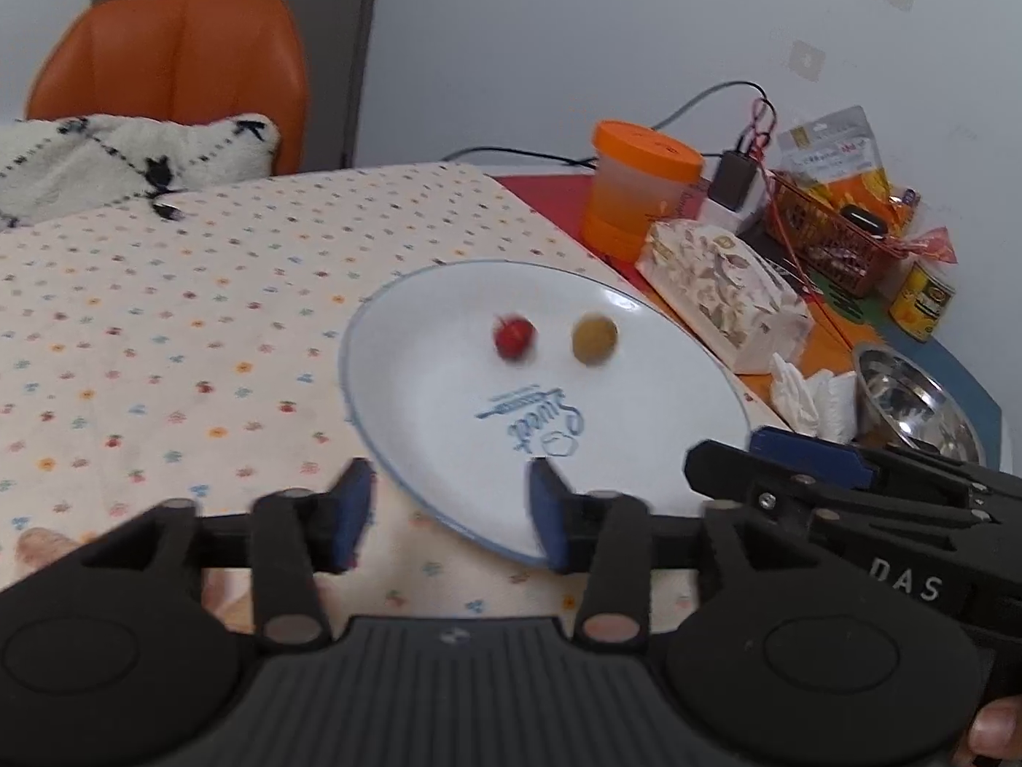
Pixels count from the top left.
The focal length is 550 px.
Query: Is the brown fruit located at x=593, y=340 narrow enough to fit between fingers that open to 0.01 meters?
Result: no
Query: Given the location of the plate located at x=455, y=419, what camera-frame translation (left/right, up/down, forward/back) would bring the brown fruit located at x=593, y=340 to it?
Result: left by 0.079 meters, then down by 0.039 meters, then back by 0.040 meters
